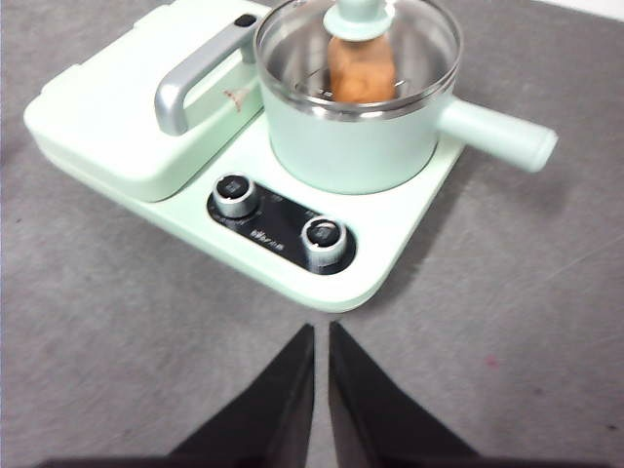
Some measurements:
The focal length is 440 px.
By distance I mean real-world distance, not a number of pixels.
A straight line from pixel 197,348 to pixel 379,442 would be 31 centimeters long.
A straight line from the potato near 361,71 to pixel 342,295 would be 17 centimeters long.
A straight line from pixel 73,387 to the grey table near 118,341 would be 4 centimeters long.
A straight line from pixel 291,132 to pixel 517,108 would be 31 centimeters long.
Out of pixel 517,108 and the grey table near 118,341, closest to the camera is the grey table near 118,341.
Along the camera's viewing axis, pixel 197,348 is 36 centimeters out.
